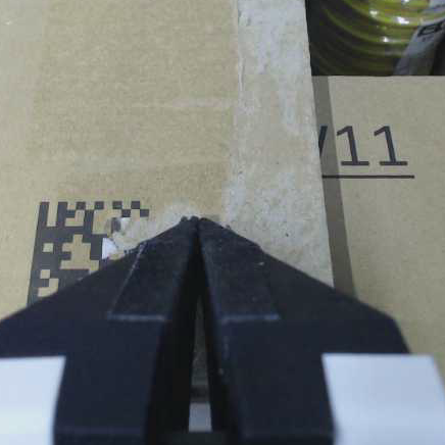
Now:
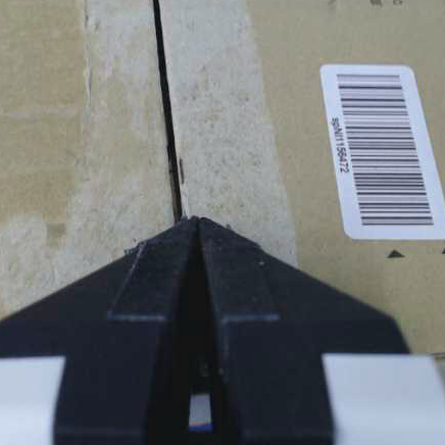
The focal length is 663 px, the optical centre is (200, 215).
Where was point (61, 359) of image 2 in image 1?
on the gripper
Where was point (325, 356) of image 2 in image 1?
on the gripper
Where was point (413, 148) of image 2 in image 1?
out of view
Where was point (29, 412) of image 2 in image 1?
on the gripper
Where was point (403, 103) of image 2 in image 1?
out of view
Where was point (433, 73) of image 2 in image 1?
out of view
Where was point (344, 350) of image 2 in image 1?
on the gripper
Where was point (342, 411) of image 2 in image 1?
on the gripper
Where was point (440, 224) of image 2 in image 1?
out of view
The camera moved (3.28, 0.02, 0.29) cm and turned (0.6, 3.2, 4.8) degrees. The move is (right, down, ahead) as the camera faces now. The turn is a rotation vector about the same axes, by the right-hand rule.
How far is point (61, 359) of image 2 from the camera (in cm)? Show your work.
Same point in image 1: it moves with the camera, so can't triangulate
Depth by eye ~ 8.6 cm
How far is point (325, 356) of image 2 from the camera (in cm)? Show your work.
Same point in image 1: it moves with the camera, so can't triangulate
Depth by eye ~ 8.4 cm
